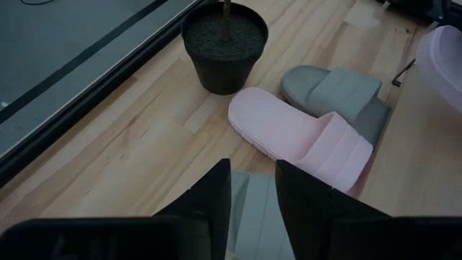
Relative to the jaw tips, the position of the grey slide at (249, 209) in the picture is lower.
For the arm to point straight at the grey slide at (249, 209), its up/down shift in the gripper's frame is 116 mm down.
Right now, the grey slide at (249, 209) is 167 mm from the gripper tips.
